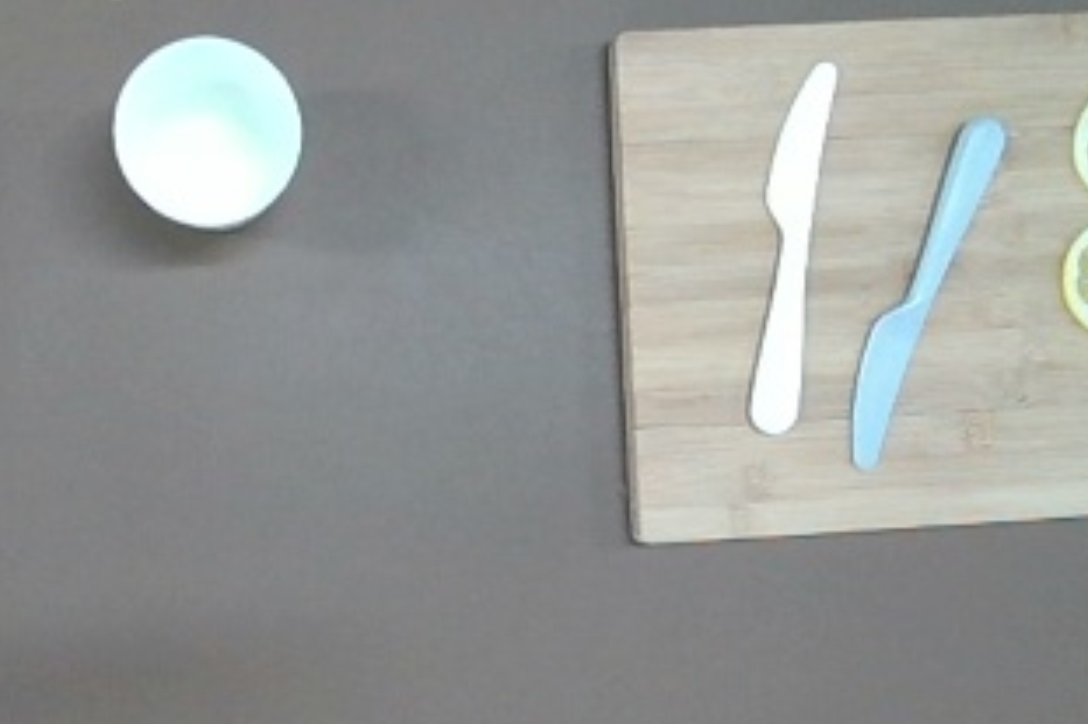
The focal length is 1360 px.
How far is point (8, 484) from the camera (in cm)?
63.8
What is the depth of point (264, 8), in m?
0.630
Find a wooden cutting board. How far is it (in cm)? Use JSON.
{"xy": [1030, 417], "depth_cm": 64.8}
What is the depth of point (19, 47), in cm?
62.5
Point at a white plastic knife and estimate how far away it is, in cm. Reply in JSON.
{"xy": [771, 403], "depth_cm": 63.9}
